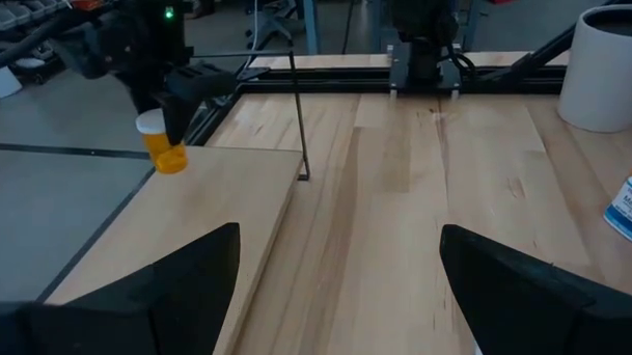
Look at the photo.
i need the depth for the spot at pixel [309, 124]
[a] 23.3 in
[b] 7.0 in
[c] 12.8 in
a
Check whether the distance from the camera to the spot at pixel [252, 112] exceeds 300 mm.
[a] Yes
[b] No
a
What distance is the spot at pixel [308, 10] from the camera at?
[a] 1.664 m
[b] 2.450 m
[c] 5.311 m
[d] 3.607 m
b
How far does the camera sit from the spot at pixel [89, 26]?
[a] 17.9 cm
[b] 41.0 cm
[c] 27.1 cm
c
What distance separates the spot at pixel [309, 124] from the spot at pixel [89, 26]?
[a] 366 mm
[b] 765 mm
a
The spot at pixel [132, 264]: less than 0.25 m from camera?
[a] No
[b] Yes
a
